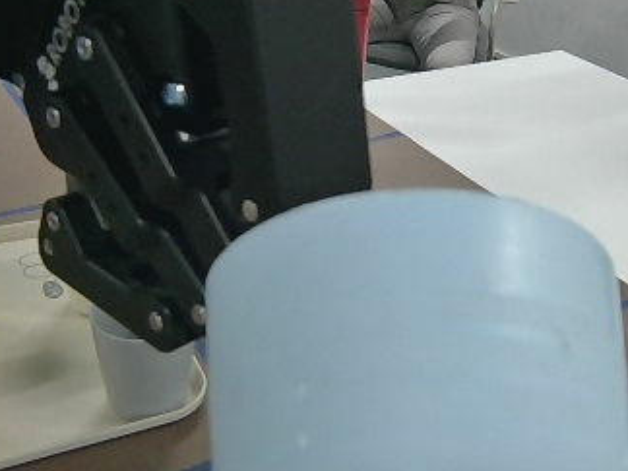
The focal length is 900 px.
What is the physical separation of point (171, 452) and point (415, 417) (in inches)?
21.36

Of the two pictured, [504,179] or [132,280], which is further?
[504,179]

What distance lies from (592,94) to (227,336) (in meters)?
1.528

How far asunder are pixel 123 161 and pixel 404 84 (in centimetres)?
136.8

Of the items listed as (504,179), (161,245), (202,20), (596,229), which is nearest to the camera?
(202,20)

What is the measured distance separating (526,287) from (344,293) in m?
0.027

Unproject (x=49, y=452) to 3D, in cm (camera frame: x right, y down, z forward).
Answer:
(-17.9, 14.7, 62.6)

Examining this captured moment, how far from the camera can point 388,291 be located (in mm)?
129

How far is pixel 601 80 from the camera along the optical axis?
63.79 inches

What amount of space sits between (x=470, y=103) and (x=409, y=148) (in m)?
0.441

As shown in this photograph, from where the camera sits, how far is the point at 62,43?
8.49 inches

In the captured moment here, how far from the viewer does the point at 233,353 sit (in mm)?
141

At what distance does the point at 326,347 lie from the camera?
0.129 metres

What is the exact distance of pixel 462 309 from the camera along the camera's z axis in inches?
5.03

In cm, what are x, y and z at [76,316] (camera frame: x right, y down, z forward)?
(-19.8, 6.7, 76.2)

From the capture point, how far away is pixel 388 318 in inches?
5.03

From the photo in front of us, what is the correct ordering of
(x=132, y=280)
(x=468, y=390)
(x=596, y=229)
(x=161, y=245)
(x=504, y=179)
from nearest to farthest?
(x=468, y=390), (x=161, y=245), (x=132, y=280), (x=596, y=229), (x=504, y=179)

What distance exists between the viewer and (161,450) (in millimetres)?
640

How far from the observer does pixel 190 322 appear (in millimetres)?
214

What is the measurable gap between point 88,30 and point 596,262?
0.408 ft

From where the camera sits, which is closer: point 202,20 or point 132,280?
point 202,20

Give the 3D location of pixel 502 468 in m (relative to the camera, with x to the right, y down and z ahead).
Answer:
(0.025, 0.031, 0.121)

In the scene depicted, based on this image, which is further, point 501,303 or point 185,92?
point 185,92
